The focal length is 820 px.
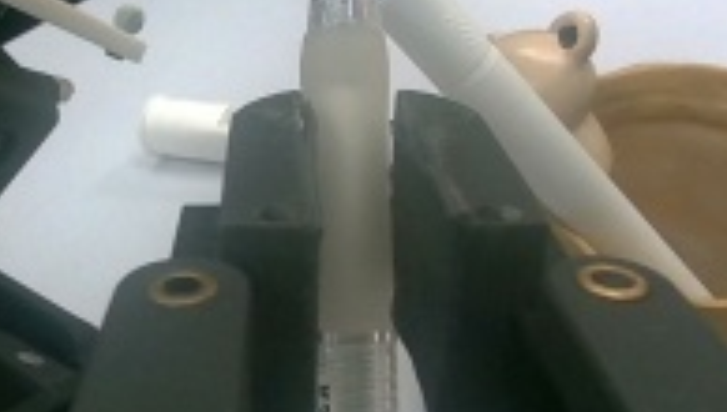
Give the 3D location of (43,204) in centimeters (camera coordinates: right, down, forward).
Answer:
(-13.4, -0.1, 33.0)

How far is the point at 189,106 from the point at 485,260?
0.267m

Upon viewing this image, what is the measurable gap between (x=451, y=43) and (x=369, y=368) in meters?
0.075

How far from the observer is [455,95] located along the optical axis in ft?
0.492

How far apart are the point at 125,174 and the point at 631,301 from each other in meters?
0.292

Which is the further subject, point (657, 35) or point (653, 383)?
point (657, 35)

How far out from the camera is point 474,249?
75 mm

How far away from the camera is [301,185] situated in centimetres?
8.2

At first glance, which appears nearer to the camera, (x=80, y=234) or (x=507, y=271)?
(x=507, y=271)

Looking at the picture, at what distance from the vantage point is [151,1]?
18.38 inches

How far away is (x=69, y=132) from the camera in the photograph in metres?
0.369

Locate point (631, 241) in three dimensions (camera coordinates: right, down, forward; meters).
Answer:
(0.052, 0.007, 0.165)

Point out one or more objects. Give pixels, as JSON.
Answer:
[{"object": "white marker", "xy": [507, 121]}]

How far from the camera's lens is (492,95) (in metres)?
0.149

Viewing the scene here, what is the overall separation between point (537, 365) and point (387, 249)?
0.082 feet

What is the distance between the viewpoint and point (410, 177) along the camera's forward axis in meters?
0.089

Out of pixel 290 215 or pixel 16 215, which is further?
pixel 16 215

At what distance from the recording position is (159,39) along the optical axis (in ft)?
1.407
